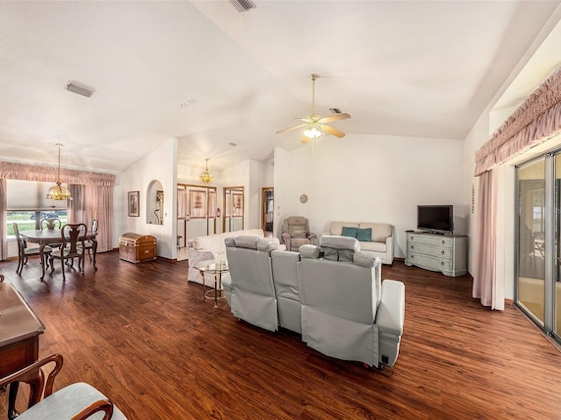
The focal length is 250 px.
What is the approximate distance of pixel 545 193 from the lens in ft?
9.54

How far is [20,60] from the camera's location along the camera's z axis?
2654mm

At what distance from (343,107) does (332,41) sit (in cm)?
214

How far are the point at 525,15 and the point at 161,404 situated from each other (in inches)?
151

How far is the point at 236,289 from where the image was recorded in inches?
113

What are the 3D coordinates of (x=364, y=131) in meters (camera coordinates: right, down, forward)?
(2.08, -1.97, 6.26)

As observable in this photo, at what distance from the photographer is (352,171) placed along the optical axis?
689cm

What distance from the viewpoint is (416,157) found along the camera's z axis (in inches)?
242

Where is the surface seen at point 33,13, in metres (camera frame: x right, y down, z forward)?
(-2.27, -1.81, 2.18)

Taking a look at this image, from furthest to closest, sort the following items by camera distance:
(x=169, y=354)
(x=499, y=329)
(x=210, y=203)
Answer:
(x=210, y=203)
(x=499, y=329)
(x=169, y=354)

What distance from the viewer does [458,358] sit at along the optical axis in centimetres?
233

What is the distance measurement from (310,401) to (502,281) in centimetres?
317

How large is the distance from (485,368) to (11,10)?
5.24 m

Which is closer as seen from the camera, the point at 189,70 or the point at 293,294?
the point at 293,294

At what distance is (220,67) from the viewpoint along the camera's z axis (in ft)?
11.0

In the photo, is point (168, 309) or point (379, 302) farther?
point (168, 309)

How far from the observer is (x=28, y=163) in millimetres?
5612

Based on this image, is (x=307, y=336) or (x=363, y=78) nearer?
(x=307, y=336)

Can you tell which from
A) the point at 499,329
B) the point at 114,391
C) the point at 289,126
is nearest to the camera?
the point at 114,391

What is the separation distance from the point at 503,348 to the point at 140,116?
19.3ft

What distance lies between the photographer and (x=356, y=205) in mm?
6875

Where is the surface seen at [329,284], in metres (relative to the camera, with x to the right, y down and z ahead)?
(0.41, 0.63, 2.14)

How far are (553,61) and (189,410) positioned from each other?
3997 millimetres
